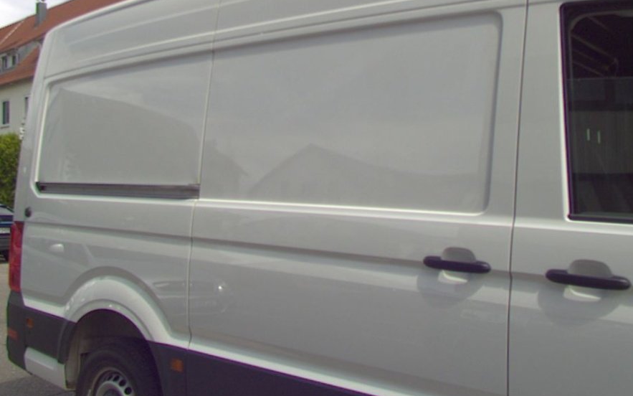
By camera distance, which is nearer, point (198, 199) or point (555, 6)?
point (555, 6)

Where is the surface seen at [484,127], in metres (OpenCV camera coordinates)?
(0.58, -0.24, 2.50)

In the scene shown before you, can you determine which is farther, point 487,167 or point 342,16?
point 342,16

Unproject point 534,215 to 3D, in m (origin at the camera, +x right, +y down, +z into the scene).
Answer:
(0.71, 0.05, 2.36)

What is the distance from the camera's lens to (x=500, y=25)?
8.20 ft

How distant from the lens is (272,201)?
304 cm

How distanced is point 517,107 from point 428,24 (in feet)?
1.56

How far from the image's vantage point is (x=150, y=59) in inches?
145

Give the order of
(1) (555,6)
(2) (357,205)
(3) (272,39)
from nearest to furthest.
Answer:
(1) (555,6), (2) (357,205), (3) (272,39)

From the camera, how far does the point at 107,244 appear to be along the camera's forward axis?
3.73 m

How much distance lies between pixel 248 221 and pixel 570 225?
1373 mm

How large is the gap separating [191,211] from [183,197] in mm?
123

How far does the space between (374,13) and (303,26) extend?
36 centimetres

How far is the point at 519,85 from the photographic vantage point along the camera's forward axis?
2481 mm

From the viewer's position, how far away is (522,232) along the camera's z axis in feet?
7.74

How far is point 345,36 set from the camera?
2933mm

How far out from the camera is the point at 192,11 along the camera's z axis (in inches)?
138

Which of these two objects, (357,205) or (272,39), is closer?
(357,205)

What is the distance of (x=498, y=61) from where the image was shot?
2.48 meters

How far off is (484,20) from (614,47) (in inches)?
61.8

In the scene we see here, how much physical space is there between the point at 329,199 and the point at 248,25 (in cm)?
95

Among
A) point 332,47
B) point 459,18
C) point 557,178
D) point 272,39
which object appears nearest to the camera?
point 557,178

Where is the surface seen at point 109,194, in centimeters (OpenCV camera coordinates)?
(-110, -2, 377)
